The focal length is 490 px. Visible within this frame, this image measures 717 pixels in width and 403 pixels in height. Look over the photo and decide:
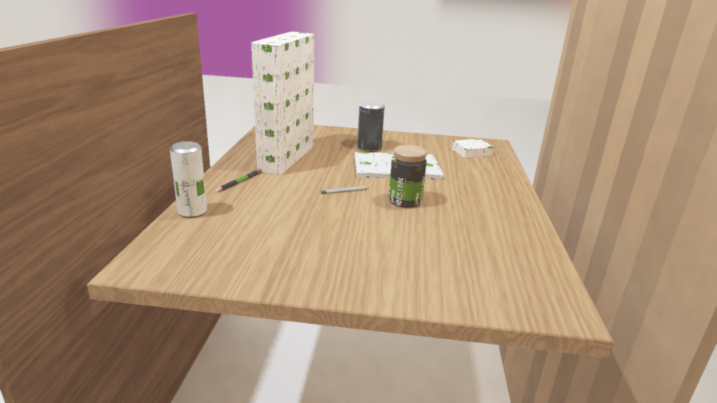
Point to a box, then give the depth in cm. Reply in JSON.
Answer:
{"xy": [472, 148], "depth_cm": 127.5}

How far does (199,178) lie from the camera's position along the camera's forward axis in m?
0.89

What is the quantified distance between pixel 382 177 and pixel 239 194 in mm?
326

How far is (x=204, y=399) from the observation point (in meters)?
1.48

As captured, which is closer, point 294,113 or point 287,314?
point 287,314

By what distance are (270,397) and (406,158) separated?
945mm

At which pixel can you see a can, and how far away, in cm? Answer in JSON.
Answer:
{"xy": [189, 178], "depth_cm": 87.8}

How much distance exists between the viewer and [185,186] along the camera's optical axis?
883mm

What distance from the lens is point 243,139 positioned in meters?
1.33

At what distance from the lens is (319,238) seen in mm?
868

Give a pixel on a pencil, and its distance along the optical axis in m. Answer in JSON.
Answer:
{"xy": [343, 189], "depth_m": 1.048}

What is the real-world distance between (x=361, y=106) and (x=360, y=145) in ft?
0.34

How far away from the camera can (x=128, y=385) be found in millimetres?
1206

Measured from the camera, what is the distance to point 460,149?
1.29 meters

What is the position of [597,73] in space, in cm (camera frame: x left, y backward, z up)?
(-51.8, -106.4, 27.8)

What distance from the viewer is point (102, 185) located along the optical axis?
3.362 feet

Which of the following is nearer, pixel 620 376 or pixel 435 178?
pixel 620 376

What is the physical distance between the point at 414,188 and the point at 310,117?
16.00 inches

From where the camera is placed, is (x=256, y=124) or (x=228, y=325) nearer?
(x=256, y=124)

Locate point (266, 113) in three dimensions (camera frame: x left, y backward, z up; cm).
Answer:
(19.9, -106.6, 19.0)
